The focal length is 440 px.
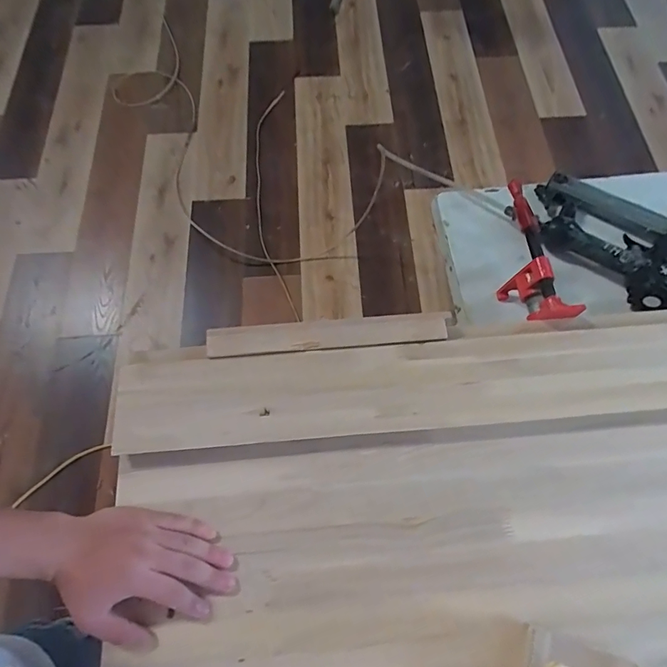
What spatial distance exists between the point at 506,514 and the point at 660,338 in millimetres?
273

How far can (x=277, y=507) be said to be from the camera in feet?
1.47

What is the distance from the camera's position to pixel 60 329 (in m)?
1.41

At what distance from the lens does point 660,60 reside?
1.98 meters

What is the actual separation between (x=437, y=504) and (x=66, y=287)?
1.45 metres

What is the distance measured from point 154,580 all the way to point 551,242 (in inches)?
26.13

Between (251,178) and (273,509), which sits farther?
(251,178)

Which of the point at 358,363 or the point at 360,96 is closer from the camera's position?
the point at 358,363

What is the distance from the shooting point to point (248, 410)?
1.533 feet

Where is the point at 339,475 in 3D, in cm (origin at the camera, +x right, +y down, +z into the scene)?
(0.6, 15.0, 46.0)

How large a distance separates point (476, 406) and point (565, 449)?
0.10 metres

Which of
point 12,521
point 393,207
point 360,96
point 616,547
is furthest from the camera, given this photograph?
point 360,96

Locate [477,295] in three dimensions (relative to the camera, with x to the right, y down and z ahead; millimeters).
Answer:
(210, -56, 638)

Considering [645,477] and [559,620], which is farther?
[645,477]

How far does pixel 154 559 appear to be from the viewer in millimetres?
402

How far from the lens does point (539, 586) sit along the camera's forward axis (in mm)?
421

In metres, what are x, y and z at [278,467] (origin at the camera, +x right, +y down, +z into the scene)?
(-0.058, 0.143, 0.464)

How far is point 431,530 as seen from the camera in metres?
0.44

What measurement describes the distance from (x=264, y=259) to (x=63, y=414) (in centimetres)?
77.6

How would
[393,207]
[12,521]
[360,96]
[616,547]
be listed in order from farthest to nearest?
[360,96] → [393,207] → [616,547] → [12,521]

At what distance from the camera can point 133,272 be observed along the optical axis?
4.744ft

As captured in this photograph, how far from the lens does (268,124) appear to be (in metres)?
1.91

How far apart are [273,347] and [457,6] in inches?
96.71
